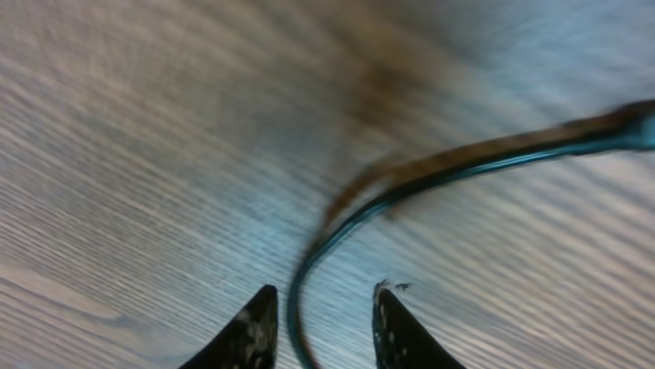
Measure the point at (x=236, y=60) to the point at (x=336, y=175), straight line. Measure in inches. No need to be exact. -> ~2 in
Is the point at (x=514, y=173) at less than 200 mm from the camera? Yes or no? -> yes
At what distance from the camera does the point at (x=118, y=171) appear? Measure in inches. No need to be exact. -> ~5 in
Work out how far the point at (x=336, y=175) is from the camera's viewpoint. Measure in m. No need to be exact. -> ~0.11 m
